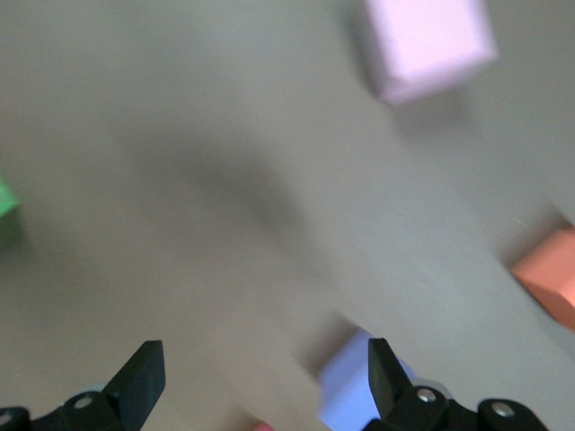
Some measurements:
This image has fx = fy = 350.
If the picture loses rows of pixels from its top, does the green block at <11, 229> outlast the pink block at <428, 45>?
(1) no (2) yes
2
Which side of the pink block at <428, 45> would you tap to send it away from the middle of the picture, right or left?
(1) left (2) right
1
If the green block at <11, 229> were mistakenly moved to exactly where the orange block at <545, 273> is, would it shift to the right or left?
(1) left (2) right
2
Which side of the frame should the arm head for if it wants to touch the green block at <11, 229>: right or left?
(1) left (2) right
1
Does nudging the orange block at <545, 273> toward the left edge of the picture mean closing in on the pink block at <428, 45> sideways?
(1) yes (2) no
1
